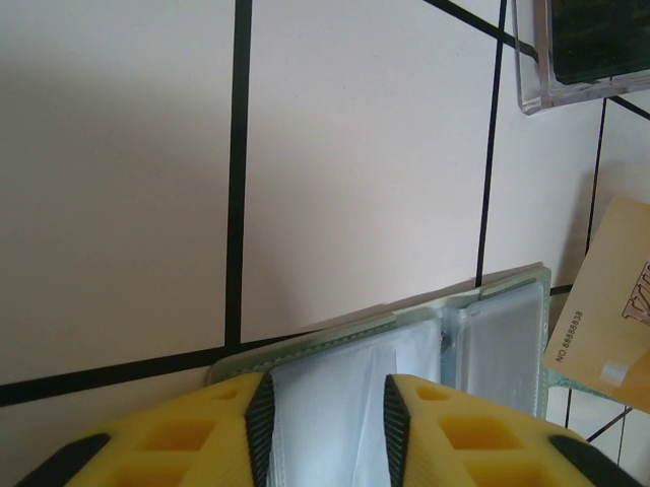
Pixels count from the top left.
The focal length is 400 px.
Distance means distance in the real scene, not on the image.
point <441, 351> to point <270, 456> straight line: 3 inches
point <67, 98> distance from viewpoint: 3 inches
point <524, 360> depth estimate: 7 inches
